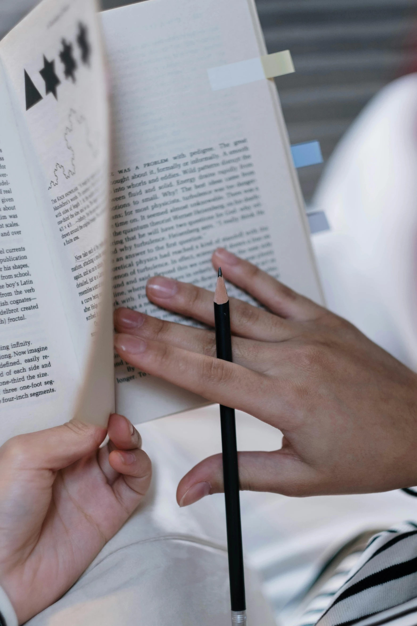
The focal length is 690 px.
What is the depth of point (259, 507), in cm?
39.8
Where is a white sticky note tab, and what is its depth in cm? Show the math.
Location: (251, 70)
Endpoints: (209, 80), (292, 61)
Size in the image = √((292 − 209)² + (80 − 61)²) = 85 px
Actual size ≈ 4.8 cm
Depth = focal length × actual size / size in the image = 690 × 4.8 / 85 = 39.0 cm
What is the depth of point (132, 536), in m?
0.345
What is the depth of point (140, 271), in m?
0.363
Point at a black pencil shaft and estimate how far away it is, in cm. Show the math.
Location: (229, 467)
Endpoints: (222, 305), (239, 610)
Size in the image = √((239 − 222)² + (610 − 305)²) = 305 px
Actual size ≈ 14.0 cm
Depth = focal length × actual size / size in the image = 690 × 14.0 / 305 = 31.7 cm
